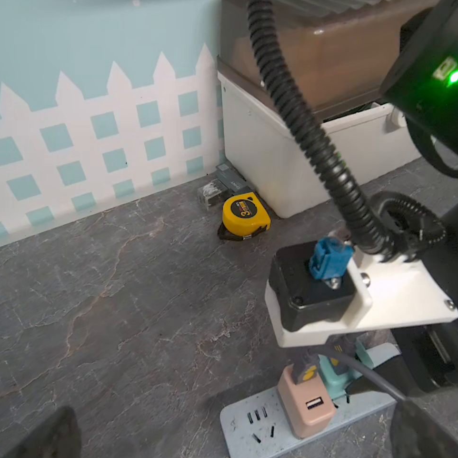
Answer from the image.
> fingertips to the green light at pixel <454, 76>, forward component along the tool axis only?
approx. 2.3 inches
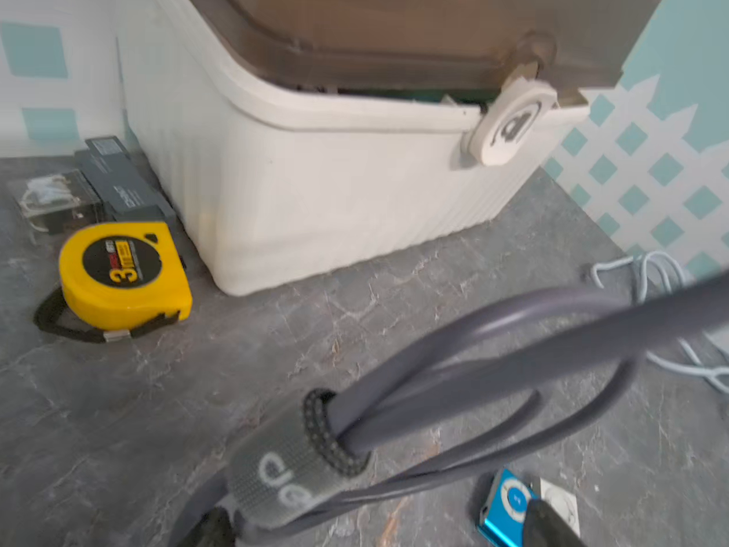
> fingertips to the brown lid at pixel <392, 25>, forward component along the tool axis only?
approx. 4.8 inches
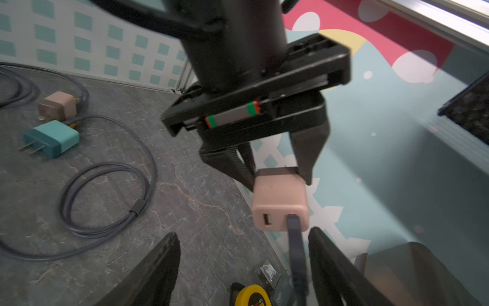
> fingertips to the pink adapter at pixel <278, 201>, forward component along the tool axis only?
approx. 1.2 inches
